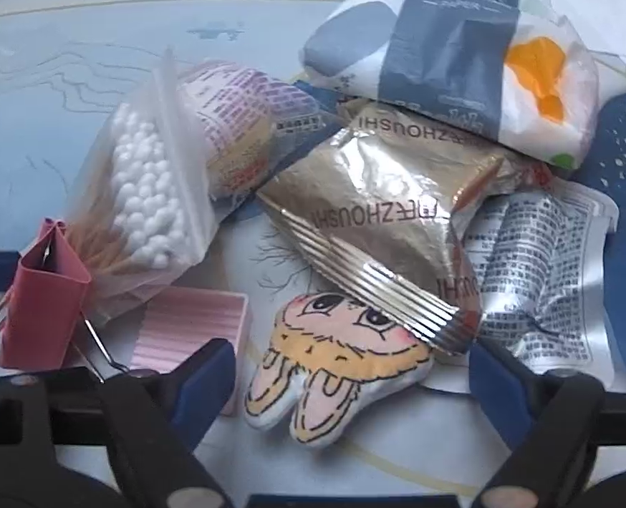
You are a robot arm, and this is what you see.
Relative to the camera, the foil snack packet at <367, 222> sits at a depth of 0.168 metres.
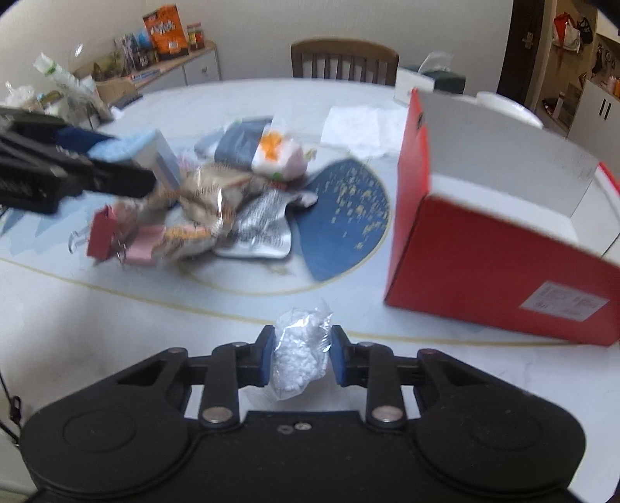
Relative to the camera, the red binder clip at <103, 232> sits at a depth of 0.239 metres.
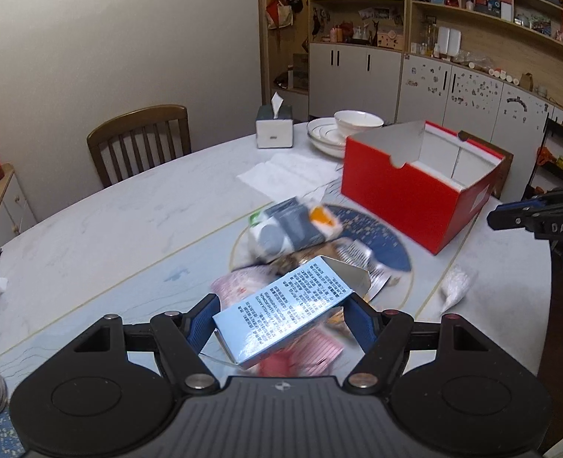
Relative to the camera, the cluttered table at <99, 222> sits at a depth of 0.436 metres.
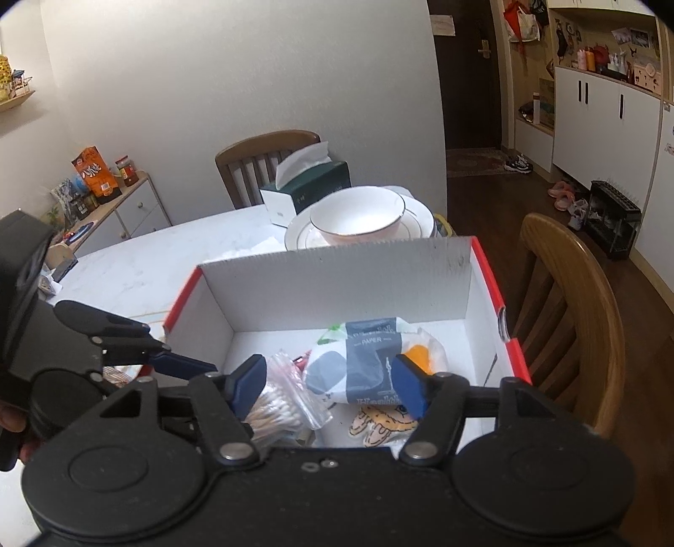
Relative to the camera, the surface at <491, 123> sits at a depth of 2.388 metres.
